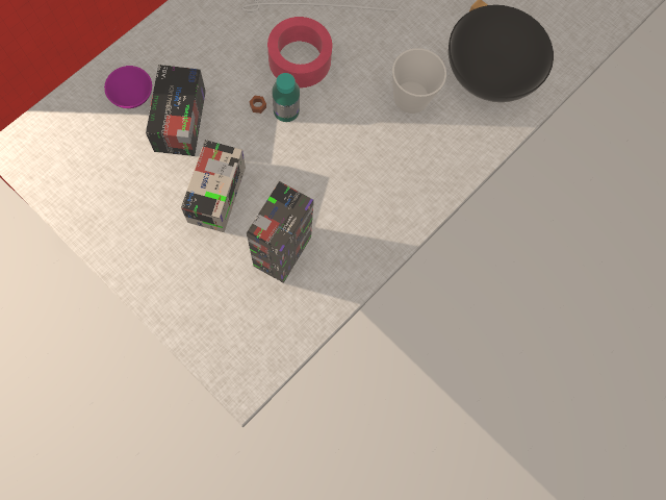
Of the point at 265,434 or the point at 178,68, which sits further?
the point at 265,434

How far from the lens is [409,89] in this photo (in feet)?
4.05

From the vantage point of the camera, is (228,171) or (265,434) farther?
(265,434)

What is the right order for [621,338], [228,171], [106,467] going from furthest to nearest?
1. [621,338]
2. [106,467]
3. [228,171]

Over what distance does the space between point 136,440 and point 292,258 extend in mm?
938

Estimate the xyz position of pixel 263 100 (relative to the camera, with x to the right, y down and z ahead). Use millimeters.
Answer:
(-118, -256, 1203)

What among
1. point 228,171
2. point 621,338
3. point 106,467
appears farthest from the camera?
point 621,338

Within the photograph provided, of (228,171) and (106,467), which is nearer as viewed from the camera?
(228,171)

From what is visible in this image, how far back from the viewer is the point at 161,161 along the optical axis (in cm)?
117.6

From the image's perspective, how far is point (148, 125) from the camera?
1.11m

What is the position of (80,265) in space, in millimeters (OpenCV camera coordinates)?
(-681, 41, 1894)

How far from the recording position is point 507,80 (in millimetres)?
1249

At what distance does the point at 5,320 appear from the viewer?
184.2 cm

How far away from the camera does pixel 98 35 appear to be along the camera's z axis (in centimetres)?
138.4

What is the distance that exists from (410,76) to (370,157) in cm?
16.4

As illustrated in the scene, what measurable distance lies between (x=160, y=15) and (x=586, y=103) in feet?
4.50

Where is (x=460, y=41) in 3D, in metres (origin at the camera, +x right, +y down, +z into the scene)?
(0.225, -0.368, 1.240)

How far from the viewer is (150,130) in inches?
43.74

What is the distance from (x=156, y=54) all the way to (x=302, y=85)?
26.3 cm

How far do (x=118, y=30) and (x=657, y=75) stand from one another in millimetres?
1610

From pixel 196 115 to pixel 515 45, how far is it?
0.58m

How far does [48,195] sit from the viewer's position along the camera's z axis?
1149 millimetres

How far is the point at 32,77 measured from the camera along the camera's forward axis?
4.353 feet
